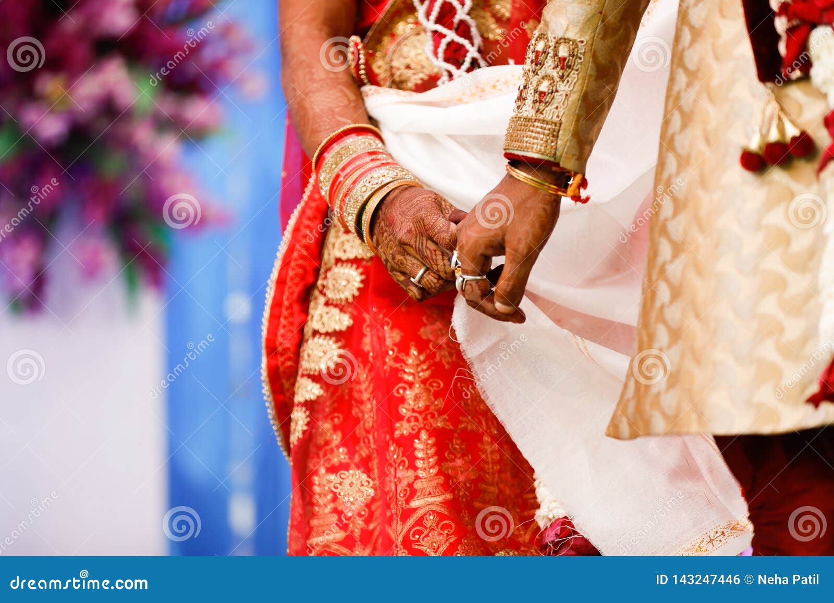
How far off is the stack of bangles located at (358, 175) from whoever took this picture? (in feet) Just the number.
4.3

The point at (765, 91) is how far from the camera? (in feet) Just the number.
3.4

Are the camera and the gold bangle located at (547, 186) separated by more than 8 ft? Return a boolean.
false

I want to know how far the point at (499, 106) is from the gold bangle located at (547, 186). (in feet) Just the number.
0.7

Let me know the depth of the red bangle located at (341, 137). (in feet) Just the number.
4.5

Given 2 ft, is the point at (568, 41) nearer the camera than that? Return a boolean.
false

